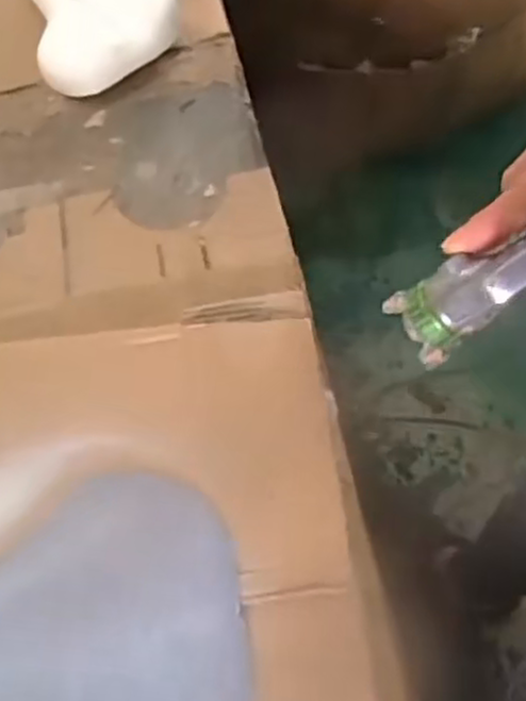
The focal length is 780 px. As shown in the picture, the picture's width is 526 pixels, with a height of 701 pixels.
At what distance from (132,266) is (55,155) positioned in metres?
0.201

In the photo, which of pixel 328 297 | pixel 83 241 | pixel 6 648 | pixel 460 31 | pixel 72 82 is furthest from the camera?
pixel 328 297

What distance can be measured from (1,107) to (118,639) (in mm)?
660

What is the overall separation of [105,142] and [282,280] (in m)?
0.300

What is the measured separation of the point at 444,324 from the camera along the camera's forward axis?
12.96 inches

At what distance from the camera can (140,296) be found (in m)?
0.786

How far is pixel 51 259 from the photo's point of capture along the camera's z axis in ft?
2.661

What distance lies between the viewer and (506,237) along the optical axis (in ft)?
1.018

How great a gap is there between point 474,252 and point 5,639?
51.7 cm

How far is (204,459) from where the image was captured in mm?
703

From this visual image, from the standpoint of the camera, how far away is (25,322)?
776mm

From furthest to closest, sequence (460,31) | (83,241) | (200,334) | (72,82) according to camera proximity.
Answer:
(460,31), (72,82), (83,241), (200,334)

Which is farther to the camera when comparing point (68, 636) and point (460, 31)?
point (460, 31)

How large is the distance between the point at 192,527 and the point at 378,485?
901mm

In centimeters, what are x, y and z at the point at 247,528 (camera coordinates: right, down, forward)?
(-1.4, 14.7, 68.3)

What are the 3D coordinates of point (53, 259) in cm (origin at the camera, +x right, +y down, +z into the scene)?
(-22.2, -9.8, 81.0)

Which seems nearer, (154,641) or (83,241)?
(154,641)

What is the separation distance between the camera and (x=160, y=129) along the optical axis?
0.912m

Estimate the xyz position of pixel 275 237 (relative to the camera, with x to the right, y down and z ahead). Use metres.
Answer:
(0.012, -0.120, 0.813)

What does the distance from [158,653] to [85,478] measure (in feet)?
0.493

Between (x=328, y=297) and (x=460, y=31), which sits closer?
(x=460, y=31)

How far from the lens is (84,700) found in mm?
639

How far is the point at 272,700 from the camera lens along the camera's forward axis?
2.126 feet
